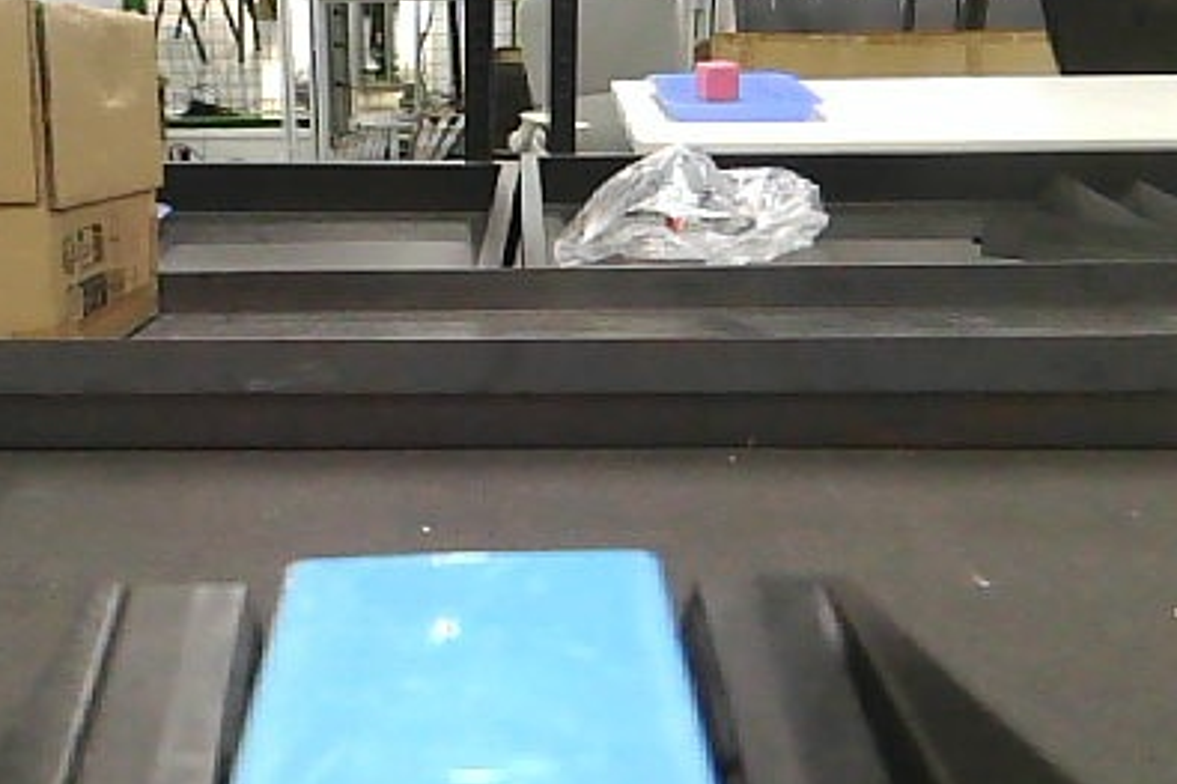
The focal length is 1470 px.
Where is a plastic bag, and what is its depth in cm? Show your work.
Location: (674, 204)
Opposite edges: (585, 205), (820, 205)
Apparent span = 820 - 585 = 235 px
Physical span ≈ 25.7 cm
Distance = focal length · physical span / apparent span = 1470 · 25.7 / 235 = 160.8 cm
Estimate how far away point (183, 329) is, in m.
1.114
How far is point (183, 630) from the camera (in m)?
0.101
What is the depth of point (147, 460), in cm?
93.8
